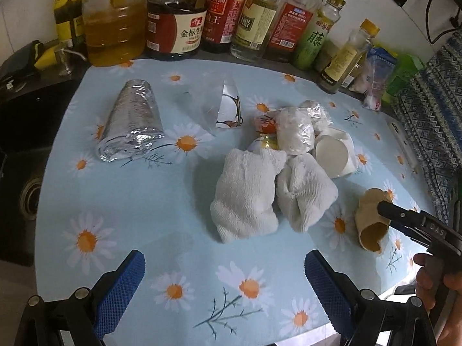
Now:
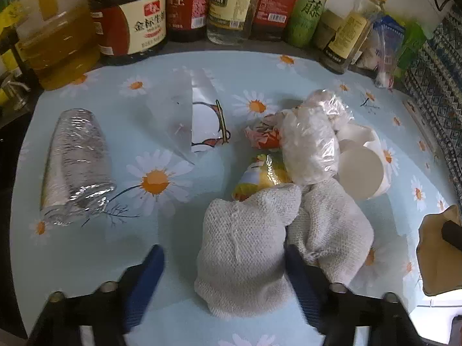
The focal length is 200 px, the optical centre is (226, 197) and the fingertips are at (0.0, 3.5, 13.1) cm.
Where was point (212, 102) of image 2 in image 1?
[234, 97]
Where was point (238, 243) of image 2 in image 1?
[246, 169]
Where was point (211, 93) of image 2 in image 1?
[234, 91]
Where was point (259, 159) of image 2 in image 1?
[261, 136]
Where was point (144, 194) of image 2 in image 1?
[177, 149]
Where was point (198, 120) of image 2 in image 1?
[224, 106]
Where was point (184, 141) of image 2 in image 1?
[211, 119]
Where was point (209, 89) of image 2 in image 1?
[233, 88]
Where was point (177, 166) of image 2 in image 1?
[203, 136]
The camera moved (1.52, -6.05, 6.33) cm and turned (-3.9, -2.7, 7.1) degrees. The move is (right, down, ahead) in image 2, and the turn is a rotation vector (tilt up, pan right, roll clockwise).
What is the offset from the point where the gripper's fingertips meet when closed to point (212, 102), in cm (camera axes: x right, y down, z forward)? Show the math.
In image 1: (234, 97)
Lens distortion: too large to triangulate
Depth by eye: about 14.6 cm
Right of the camera: about -1.1 cm
Down from the camera: about -7.5 cm
From the fingertips = (right, down, depth) - fingertips = (-1.1, -7.5, 14.6) - (0.0, 3.5, 13.1) = (-1.1, -11.0, 1.5) cm
Between the fingers? no
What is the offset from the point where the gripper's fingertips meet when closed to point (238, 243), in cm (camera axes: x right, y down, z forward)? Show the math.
In image 1: (246, 169)
Lens distortion: small
Without the rotation = (246, 169) rotated by (3.9, 2.7, -7.1) degrees = (251, 152)
Parallax in y = 152 - 243 = -91 px
Pixels from centre = 152 - 197 = -45 px
Depth = (focal length * move down - pixels from centre * move ahead) / parallax = (200 * (-6.05) - (-45) * 6.33) / (-91) = (-1210 - (-284.85)) / (-91) = -925.15 / (-91) = 10.2 cm
Right of the camera = (x - centre x) * depth / focal length = (238 - 226) * 10.2 / 200 = 0.6 cm
Down from the camera = (y - centre y) * depth / focal length = (243 - 197) * 10.2 / 200 = 2.3 cm
From the fingertips = (right, down, depth) - fingertips = (0.6, 2.3, 10.2) - (0.0, 3.5, 13.1) = (0.6, -1.2, -2.9) cm
Between the fingers? maybe
